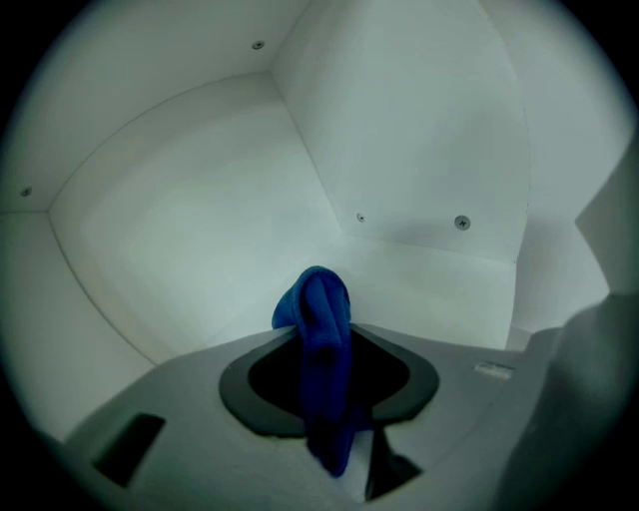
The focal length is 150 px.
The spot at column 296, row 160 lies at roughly 20 cm from the camera.
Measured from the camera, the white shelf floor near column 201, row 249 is 16 cm away.
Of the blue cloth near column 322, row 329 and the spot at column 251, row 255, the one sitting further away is the spot at column 251, row 255.
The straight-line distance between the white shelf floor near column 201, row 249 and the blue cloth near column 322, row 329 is 17 cm.
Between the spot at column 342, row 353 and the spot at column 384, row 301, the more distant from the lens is the spot at column 384, row 301.
